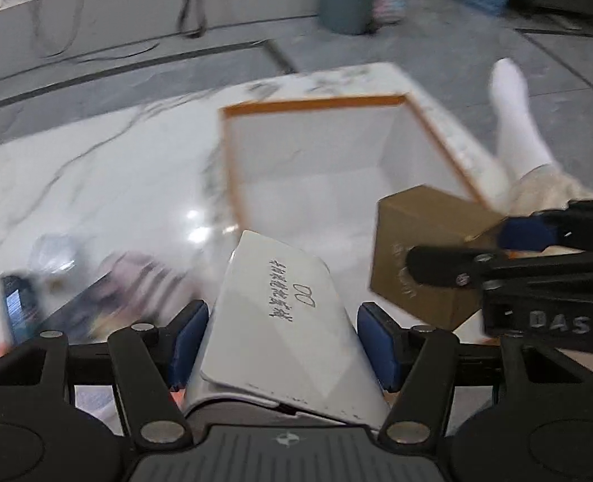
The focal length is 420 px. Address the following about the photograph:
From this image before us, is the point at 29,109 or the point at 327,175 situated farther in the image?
the point at 29,109

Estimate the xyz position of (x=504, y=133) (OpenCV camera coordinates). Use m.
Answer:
(0.316, -0.156, 0.561)

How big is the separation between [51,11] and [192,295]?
4.884 feet

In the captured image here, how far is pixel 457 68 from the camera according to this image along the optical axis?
1.512 meters

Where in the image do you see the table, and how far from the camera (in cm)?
(60, 195), 45.5 cm

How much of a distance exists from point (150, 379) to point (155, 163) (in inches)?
18.15

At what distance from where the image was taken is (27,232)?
0.417 metres

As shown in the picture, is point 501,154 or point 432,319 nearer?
point 432,319

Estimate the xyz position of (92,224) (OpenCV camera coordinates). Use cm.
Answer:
(-23.1, -1.6, 43.3)

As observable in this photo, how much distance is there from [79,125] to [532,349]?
0.613m

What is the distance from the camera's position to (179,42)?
4.868ft

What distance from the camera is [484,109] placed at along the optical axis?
1.346m

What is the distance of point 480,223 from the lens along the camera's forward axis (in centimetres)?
18.9

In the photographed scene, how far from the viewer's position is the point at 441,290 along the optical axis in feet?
0.618

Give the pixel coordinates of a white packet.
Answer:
(285,330)

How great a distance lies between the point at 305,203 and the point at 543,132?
4.166ft

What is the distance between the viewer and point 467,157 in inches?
21.83

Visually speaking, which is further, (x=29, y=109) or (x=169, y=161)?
(x=29, y=109)

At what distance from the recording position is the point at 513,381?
71 mm
